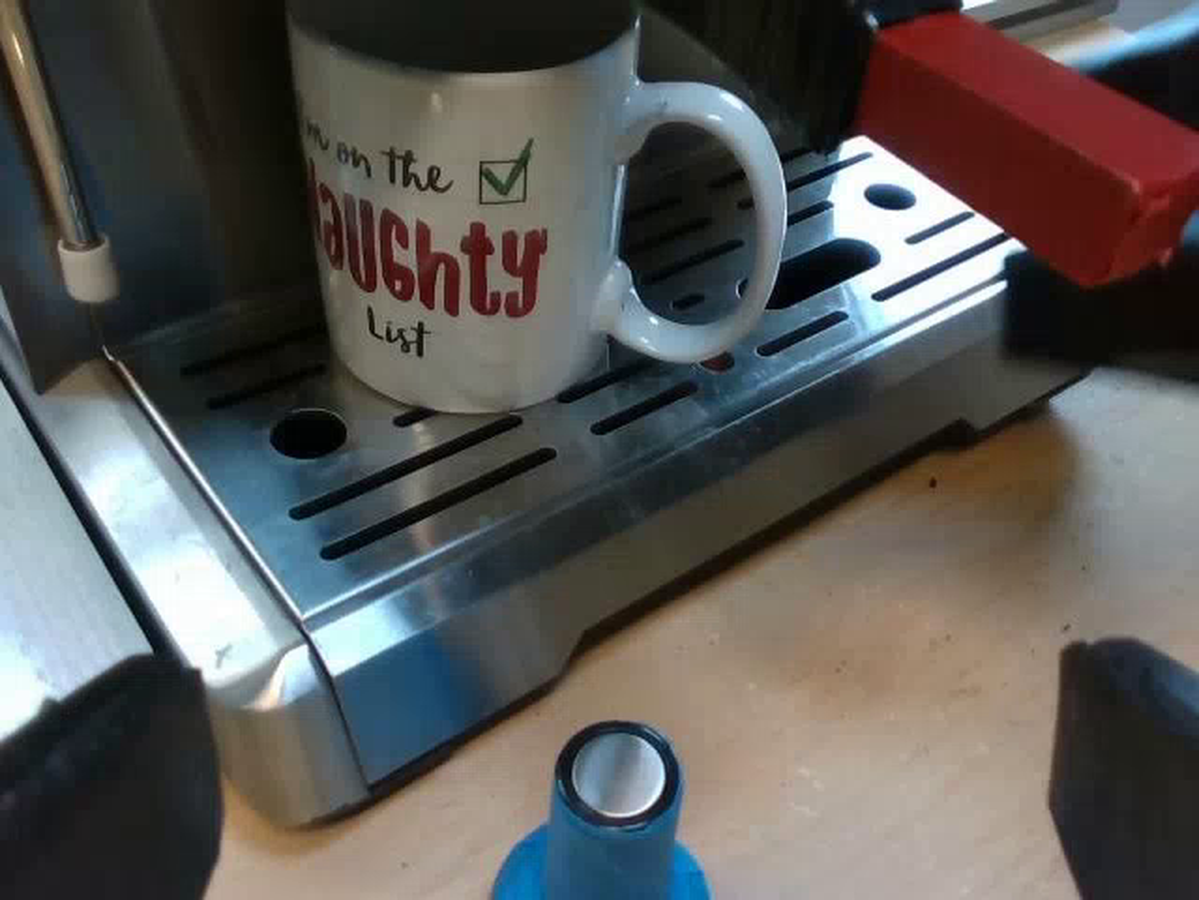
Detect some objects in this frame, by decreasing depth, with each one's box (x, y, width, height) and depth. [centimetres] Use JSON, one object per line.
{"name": "white mug", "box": [289, 8, 498, 404], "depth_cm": 25.6}
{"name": "silver espresso machine", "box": [0, 0, 1083, 825], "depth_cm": 25.4}
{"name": "blue cylinder", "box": [493, 722, 217, 178], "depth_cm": 20.6}
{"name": "red rectangular block", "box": [856, 13, 343, 274], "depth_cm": 13.8}

